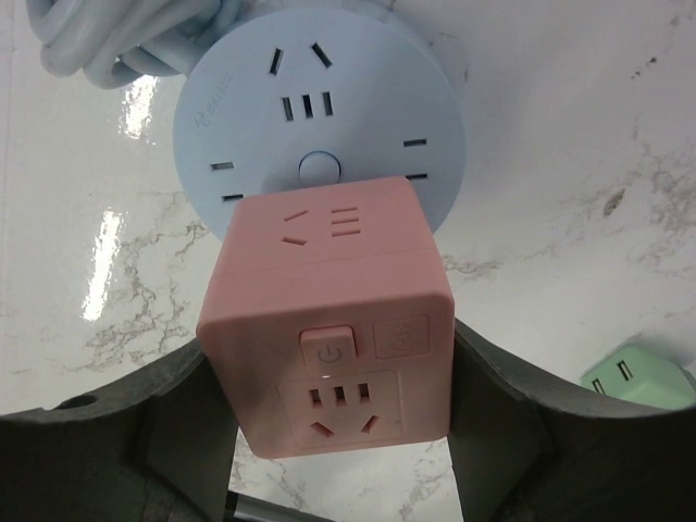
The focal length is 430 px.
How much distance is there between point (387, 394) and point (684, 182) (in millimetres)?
159

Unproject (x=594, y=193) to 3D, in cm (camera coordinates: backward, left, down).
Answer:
(-17.9, -10.5, -2.9)

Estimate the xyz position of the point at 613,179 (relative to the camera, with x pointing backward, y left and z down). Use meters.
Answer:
(-0.175, -0.111, -0.034)

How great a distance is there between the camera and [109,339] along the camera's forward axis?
254mm

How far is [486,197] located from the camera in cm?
18.3

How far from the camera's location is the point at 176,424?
0.084m

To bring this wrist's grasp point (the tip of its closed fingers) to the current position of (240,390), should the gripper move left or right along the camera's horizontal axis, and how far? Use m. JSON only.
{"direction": "left", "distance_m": 0.025}

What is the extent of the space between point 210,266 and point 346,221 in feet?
0.380

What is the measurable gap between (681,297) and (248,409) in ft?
0.718

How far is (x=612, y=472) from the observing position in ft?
0.175

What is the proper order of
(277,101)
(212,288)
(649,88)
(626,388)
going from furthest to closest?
(626,388), (649,88), (277,101), (212,288)

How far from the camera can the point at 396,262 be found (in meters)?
0.104

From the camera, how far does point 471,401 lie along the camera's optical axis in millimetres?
102

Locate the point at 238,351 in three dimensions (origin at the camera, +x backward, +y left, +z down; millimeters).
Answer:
(-101, 25, 21)

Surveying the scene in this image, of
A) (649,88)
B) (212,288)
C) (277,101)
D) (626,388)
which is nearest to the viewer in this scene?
(212,288)

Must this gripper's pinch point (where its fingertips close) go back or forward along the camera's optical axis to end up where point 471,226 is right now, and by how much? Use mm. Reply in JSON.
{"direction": "forward", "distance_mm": 44}

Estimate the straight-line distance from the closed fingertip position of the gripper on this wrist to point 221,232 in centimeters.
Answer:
5.8

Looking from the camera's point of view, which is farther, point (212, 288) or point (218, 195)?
point (218, 195)

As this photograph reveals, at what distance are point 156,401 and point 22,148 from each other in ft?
0.545

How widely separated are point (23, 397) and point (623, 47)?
39.5cm

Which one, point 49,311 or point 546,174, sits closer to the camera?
point 546,174

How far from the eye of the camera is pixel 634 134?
0.164 metres

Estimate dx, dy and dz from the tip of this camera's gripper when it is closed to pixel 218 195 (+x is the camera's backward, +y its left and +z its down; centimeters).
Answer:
(-0.5, 4.4, -4.5)

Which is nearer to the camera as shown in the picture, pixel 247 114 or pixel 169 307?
pixel 247 114

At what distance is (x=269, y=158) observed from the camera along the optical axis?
0.470ft

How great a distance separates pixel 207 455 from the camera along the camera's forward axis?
0.334 ft

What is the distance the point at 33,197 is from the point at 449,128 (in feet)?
0.618
